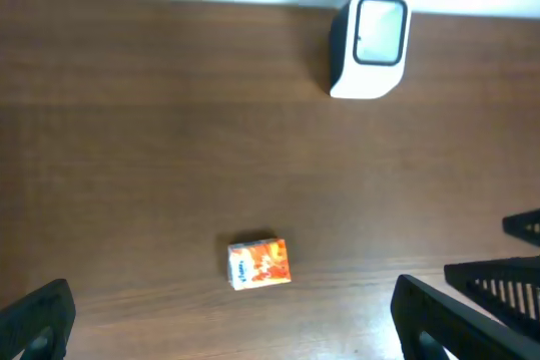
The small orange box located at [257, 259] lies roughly 0.33 meters from the fingertips.
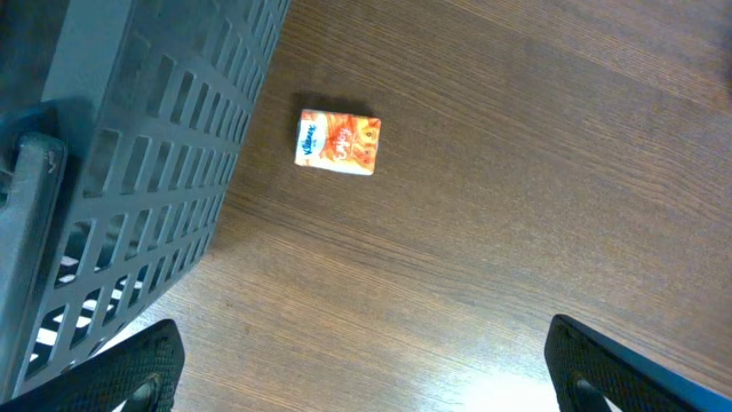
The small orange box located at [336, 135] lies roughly 0.27 meters from the fingertips.
